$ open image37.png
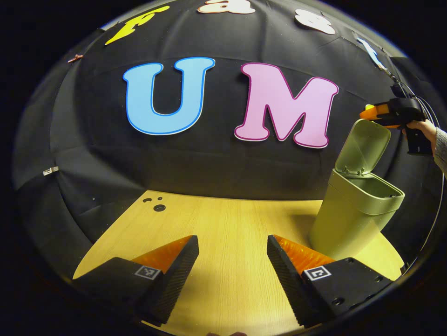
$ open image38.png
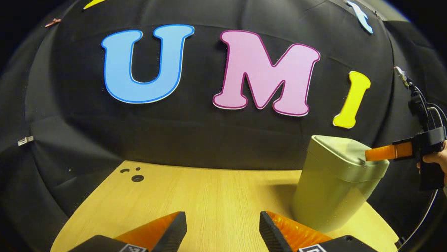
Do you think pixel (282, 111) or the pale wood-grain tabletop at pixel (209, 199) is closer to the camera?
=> the pale wood-grain tabletop at pixel (209, 199)
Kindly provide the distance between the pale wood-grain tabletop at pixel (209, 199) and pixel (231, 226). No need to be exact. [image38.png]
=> 14 centimetres
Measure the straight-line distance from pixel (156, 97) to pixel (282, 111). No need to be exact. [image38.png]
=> 43 centimetres
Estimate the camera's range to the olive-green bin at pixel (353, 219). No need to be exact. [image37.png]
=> 22 centimetres
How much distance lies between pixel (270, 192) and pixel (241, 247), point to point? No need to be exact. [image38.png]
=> 27 centimetres
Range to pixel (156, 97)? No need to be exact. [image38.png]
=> 48 centimetres
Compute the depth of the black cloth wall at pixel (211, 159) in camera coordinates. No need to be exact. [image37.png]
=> 52 centimetres
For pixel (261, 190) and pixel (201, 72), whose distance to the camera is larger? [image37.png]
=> pixel (261, 190)
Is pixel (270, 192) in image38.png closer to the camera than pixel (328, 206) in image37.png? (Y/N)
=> N
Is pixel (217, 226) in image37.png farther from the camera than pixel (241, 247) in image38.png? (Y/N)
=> Y
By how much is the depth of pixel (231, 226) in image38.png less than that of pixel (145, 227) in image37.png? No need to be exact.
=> 8 centimetres
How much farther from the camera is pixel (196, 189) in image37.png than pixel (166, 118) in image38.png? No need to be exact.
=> 8 centimetres
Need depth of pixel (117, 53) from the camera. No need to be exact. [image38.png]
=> 39 centimetres
